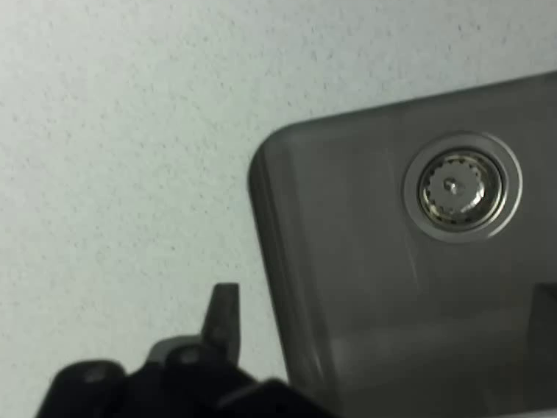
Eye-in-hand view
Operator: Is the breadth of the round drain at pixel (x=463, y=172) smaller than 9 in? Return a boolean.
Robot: True
